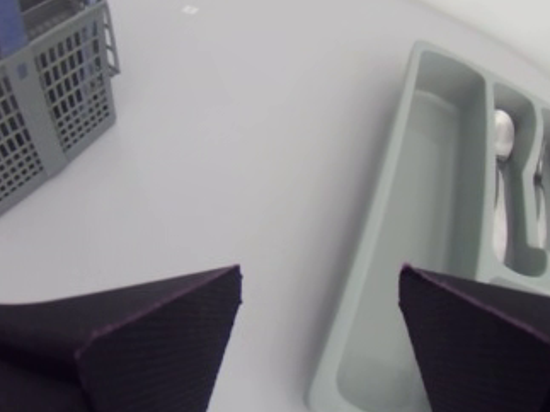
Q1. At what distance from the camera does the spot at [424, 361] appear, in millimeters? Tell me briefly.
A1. The depth of the spot at [424, 361] is 93 mm.

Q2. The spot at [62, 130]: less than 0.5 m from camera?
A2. Yes

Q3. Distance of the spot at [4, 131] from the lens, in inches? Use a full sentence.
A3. The camera is separated from the spot at [4, 131] by 8.4 in.

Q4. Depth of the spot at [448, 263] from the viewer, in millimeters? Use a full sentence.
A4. Relative to the camera, the spot at [448, 263] sits at a depth of 275 mm.

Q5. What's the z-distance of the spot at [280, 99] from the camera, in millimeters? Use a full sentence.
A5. From where the picture was taken, the spot at [280, 99] is about 358 mm away.

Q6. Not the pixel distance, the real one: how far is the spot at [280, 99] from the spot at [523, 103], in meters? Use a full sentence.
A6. The actual distance between the spot at [280, 99] and the spot at [523, 103] is close to 0.263 m.

